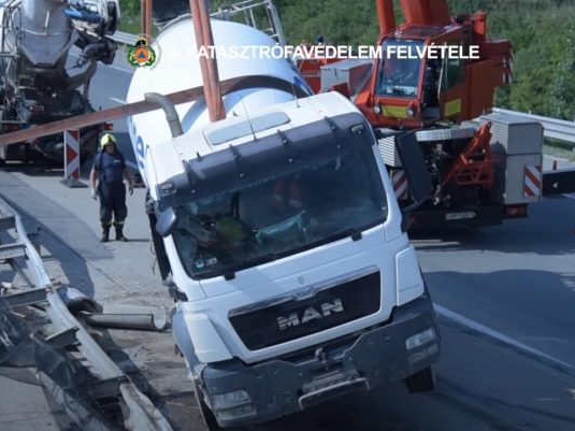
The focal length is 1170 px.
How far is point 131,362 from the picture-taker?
38.4 feet

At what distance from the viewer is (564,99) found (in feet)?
92.7

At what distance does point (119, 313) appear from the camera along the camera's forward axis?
501 inches

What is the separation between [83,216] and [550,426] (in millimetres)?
10926

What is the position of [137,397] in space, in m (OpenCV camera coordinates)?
(-1.23, 1.48, 9.53)

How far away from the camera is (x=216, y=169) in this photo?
356 inches

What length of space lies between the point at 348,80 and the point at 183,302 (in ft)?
37.0

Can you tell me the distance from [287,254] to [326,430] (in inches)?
71.2

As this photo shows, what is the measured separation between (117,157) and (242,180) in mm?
8176

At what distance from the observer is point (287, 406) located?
8922 mm

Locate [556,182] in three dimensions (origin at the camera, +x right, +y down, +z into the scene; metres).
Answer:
(4.03, -0.50, 17.53)

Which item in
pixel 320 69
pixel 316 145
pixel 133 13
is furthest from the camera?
pixel 133 13

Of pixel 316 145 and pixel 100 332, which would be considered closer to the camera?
pixel 316 145

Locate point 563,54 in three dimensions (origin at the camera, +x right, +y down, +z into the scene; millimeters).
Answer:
(7012, -4093, 29652)

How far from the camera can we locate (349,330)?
9.01 metres

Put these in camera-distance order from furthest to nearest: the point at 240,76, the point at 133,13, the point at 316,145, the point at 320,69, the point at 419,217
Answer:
the point at 133,13 → the point at 320,69 → the point at 419,217 → the point at 240,76 → the point at 316,145

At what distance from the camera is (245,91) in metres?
11.0

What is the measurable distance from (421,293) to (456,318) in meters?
4.12

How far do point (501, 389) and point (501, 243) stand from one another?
6633 mm

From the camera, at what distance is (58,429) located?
32.7ft

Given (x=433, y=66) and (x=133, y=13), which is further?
(x=133, y=13)

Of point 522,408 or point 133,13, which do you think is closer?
point 522,408

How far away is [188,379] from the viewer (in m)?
11.2
